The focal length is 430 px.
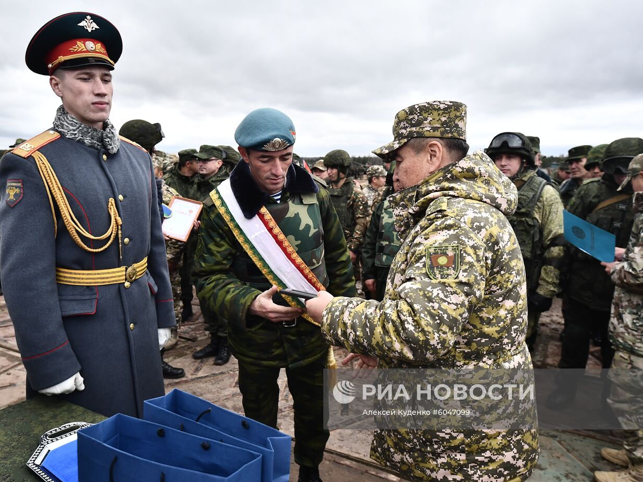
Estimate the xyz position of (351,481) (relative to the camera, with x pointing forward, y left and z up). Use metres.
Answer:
(3.03, -0.21, -1.70)

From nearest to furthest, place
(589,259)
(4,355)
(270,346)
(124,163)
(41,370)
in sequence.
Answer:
1. (41,370)
2. (124,163)
3. (270,346)
4. (589,259)
5. (4,355)

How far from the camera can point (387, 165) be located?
6122mm

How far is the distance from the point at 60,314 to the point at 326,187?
1.91 m

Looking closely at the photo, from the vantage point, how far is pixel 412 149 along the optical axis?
6.03 ft

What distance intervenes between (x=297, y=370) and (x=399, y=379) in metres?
1.06

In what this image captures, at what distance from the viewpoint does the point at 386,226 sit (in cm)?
453

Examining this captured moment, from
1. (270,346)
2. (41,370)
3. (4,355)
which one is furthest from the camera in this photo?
(4,355)

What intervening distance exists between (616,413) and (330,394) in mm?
2142

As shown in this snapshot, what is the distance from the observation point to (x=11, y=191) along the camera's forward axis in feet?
5.93

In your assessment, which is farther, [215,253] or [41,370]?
[215,253]

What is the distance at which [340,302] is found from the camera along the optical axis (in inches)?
68.6

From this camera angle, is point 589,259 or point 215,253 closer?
point 215,253

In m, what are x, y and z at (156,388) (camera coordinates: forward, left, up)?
(2.33, 0.89, -0.80)

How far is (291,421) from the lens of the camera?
3842 millimetres

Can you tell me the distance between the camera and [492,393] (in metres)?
1.75

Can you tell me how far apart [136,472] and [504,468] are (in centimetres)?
146

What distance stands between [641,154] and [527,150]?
110 cm

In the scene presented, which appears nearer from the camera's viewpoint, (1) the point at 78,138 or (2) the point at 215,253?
(1) the point at 78,138

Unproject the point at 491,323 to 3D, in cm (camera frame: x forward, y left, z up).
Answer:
(170, -67, -33)

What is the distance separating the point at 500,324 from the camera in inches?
67.3

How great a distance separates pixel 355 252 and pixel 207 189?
2.40m

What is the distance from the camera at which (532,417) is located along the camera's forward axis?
1.92 meters
